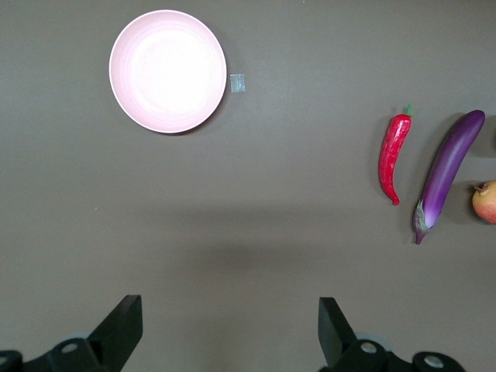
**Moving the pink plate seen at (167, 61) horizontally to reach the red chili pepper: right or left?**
right

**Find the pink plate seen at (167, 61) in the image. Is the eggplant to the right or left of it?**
right

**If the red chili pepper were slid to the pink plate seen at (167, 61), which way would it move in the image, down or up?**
up

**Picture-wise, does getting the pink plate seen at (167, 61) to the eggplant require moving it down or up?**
down

